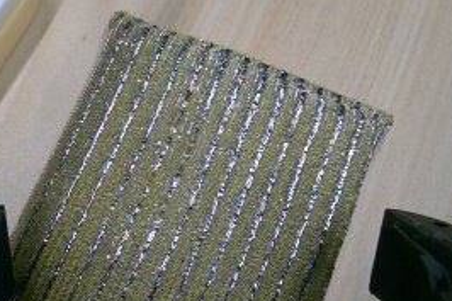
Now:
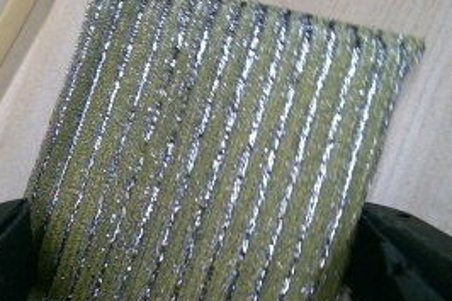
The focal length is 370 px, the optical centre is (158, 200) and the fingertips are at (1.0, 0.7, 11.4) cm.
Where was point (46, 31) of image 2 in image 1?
[41, 53]
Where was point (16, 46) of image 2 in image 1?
[9, 64]
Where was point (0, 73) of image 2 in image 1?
out of view
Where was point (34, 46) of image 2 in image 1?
[28, 66]
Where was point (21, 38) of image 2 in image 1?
[14, 56]
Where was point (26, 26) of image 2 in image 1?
[20, 46]
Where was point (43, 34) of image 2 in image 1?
[36, 55]
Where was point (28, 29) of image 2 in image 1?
[22, 49]
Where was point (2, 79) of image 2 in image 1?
out of view
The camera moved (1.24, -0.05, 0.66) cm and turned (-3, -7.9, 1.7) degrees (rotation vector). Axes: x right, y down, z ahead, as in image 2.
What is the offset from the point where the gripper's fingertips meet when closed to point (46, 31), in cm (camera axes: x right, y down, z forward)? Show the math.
In image 1: (41, 53)
Lens distortion: small
Without the rotation = (41, 53) rotated by (3, 7.9, -1.7) degrees = (89, 38)
Parallax in x = 89 - 46 = 43 px
Pixels from centre = 89 - 158 = -69 px
Depth = (focal length * move right - pixels from centre * move ahead) / parallax = (370 * 1.24 - (-69) * 0.66) / 43 = (458.8 - (-45.54)) / 43 = 504.34 / 43 = 11.7 cm
Right of the camera = (x - centre x) * depth / focal length = (46 - 158) * 11.7 / 370 = -3.5 cm
Down from the camera = (y - centre y) * depth / focal length = (31 - 200) * 11.7 / 370 = -5.3 cm
Offset = (right, down, depth) - fingertips = (-3.5, -5.3, 11.7) - (1.0, 0.7, 11.4) = (-4.5, -6.0, 0.3) cm
Would closing now pinch that exact spot? no
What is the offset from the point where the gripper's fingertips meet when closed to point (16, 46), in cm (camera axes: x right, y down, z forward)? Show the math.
In image 1: (9, 64)
Lens distortion: small
Without the rotation = (9, 64) rotated by (3, 7.9, -1.7) degrees = (59, 52)
Parallax in x = 59 - 16 = 43 px
Pixels from centre = 59 - 158 = -99 px
Depth = (focal length * move right - pixels from centre * move ahead) / parallax = (370 * 1.24 - (-99) * 0.66) / 43 = (458.8 - (-65.34)) / 43 = 524.14 / 43 = 12.2 cm
Right of the camera = (x - centre x) * depth / focal length = (16 - 158) * 12.2 / 370 = -4.7 cm
Down from the camera = (y - centre y) * depth / focal length = (46 - 200) * 12.2 / 370 = -5.1 cm
Offset = (right, down, depth) - fingertips = (-4.7, -5.1, 12.2) - (1.0, 0.7, 11.4) = (-5.7, -5.8, 0.8) cm
Would closing now pinch that exact spot? no
